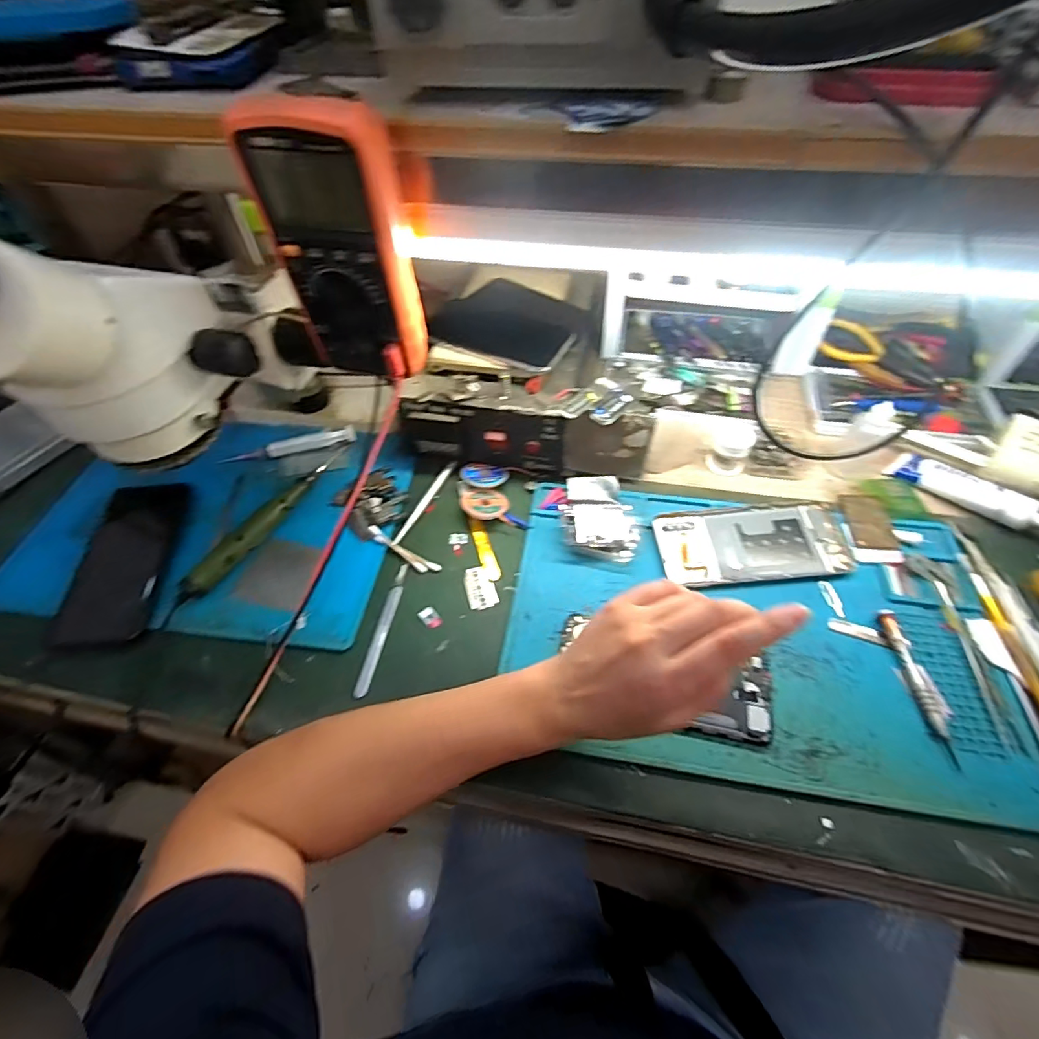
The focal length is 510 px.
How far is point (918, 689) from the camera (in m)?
0.377
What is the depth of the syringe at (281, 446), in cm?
54.4
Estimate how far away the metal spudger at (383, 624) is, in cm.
43.0
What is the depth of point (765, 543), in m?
0.456
